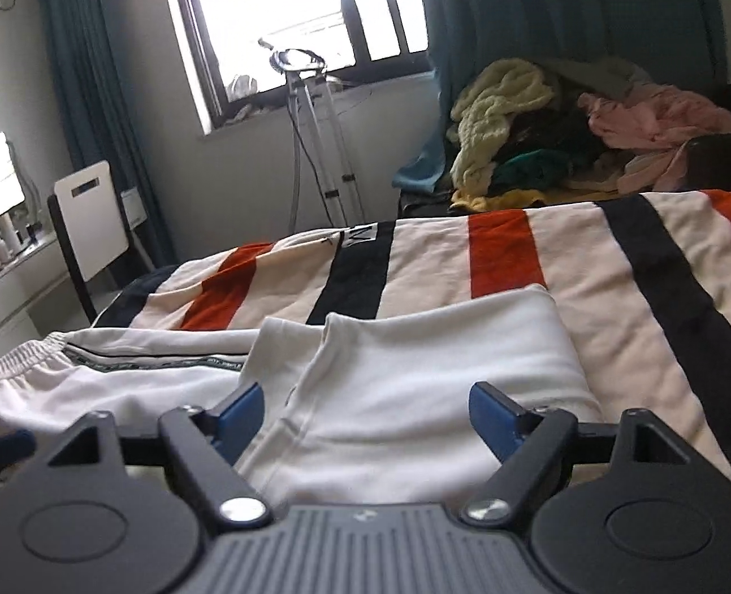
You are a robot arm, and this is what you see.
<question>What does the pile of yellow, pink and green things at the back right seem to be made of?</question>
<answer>It seems to be made of soft fabric.</answer>
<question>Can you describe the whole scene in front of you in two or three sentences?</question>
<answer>I'm looking across a bed with a striped cover in cream, black and orange-red, and white clothing or cloth is lying on it just beyond my gripper. Behind the bed there is a heap of rumpled fabric in pale yellow, pink, green and dark colours, along with a tripod-like stand standing by a window. On the left there are blue-green curtains, a white chair back and part of a white desk.</answer>
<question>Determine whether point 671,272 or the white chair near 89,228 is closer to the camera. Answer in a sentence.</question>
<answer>Out of point 671,272 and the white chair near 89,228, closest to the camera is point 671,272.</answer>
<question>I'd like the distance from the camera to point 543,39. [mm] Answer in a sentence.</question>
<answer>The distance between the lens and point 543,39 is 1326 millimetres.</answer>
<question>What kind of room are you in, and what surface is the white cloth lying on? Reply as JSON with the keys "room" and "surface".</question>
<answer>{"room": "bedroom", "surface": "bed with a striped cover"}</answer>
